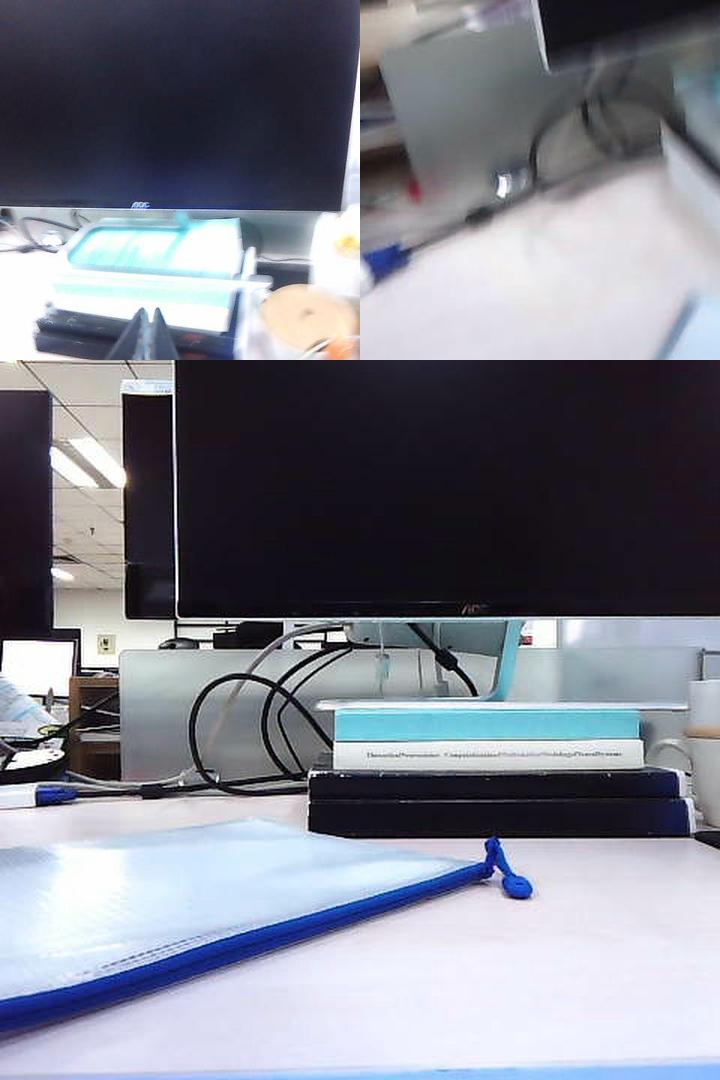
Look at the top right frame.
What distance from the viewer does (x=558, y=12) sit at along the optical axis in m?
0.415

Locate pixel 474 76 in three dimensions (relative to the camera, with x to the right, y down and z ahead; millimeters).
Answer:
(-58, -92, 592)

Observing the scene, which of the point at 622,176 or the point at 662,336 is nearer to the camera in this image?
the point at 662,336

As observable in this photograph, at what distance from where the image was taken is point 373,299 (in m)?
0.538

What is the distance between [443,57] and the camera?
578 mm

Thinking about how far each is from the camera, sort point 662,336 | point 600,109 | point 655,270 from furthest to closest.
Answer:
point 600,109 > point 655,270 > point 662,336

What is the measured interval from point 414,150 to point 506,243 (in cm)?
12.5

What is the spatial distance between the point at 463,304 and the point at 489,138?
0.176m

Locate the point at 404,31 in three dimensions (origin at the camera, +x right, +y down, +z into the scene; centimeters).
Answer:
(-13.9, -15.3, 69.4)

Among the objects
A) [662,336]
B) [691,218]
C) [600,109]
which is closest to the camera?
[662,336]

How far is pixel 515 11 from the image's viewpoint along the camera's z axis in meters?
0.611

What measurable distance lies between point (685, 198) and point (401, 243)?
0.847ft

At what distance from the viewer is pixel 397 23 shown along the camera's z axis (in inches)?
28.35

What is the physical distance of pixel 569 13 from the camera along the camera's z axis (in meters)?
0.417

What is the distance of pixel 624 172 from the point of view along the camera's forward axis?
2.114 ft

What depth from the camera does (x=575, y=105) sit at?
622 millimetres

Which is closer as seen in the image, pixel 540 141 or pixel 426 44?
pixel 426 44

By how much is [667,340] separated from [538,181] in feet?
0.775

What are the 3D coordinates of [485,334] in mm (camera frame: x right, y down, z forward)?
(-39, 112, 480)

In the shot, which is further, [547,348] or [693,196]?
[693,196]

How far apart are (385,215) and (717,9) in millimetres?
367

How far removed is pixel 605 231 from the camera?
0.565 m

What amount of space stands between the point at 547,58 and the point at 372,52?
280mm
